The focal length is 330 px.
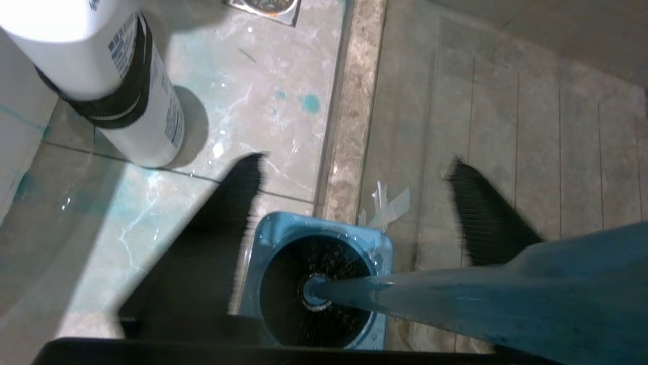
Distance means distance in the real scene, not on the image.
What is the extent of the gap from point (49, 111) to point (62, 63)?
0.662 ft

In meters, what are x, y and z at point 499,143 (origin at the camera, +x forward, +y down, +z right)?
(0.497, -0.059, 0.269)

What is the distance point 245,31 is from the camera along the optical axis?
428 mm

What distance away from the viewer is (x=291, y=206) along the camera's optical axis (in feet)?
1.25

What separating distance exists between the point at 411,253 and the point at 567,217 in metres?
0.28

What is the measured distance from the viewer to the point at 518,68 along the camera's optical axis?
0.54m

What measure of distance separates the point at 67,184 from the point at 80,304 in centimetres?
12.1

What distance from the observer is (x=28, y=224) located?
0.31 meters

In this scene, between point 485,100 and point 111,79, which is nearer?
point 111,79

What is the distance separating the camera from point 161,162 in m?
0.34

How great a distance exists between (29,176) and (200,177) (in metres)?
0.17

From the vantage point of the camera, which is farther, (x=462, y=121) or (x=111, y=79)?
(x=462, y=121)

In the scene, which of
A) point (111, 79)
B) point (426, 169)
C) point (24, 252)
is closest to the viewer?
point (111, 79)

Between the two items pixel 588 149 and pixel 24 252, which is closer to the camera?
pixel 24 252

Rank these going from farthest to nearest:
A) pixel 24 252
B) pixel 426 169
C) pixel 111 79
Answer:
1. pixel 426 169
2. pixel 24 252
3. pixel 111 79

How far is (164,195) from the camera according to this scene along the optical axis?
350 mm

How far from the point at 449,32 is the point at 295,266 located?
0.47m

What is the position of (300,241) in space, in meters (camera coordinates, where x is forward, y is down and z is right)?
(0.228, 0.041, -0.018)

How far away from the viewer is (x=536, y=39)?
55.3 centimetres

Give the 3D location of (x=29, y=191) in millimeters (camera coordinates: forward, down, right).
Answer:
(321, 10, -298)

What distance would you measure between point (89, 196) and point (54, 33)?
20.4 centimetres

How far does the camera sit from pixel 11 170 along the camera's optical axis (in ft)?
1.04

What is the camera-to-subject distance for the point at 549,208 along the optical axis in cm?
49.3
